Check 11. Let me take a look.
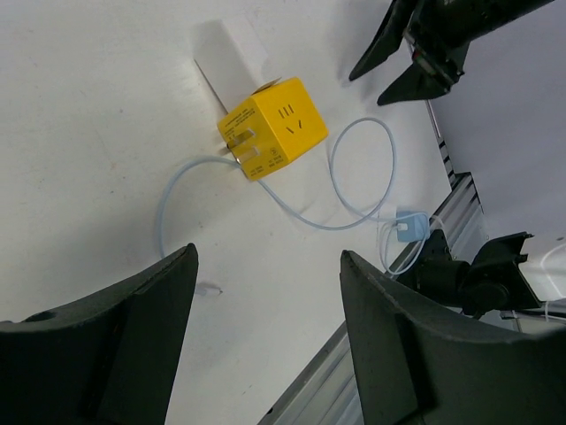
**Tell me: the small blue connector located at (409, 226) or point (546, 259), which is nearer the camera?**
Point (546, 259).

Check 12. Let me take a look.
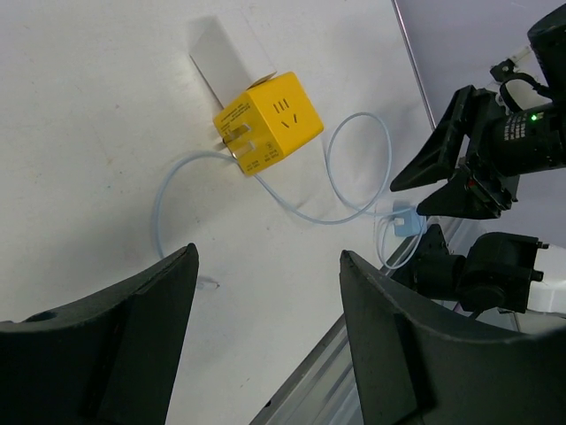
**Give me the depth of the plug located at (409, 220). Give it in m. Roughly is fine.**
0.48 meters.

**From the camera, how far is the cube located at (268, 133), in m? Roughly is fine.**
0.27 meters.

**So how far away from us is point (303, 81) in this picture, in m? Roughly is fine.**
0.39 meters.

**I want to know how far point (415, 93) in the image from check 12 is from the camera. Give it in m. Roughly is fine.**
0.56 meters.

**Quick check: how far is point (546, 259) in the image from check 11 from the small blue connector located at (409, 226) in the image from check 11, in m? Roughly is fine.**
0.16 meters.

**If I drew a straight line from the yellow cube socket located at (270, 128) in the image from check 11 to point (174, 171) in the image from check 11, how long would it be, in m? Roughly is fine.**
0.08 meters.

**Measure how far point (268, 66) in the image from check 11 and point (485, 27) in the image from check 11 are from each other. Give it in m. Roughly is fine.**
0.20 meters.

